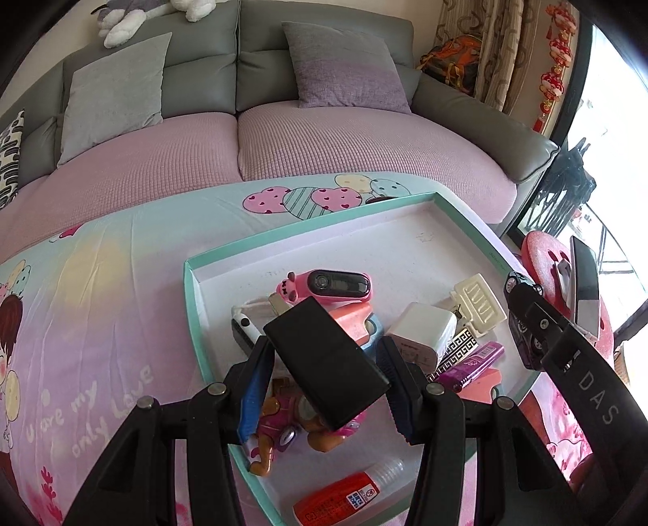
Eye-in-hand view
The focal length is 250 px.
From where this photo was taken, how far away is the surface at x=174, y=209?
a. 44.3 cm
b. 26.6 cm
b
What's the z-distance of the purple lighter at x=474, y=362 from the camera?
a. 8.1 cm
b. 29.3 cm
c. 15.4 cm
c
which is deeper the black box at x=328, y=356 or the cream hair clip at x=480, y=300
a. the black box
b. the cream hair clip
b
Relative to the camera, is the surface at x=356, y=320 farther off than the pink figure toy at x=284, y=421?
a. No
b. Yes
b
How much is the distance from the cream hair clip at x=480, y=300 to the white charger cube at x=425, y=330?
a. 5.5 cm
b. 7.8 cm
b
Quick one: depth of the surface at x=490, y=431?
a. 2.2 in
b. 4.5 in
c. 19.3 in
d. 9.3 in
a
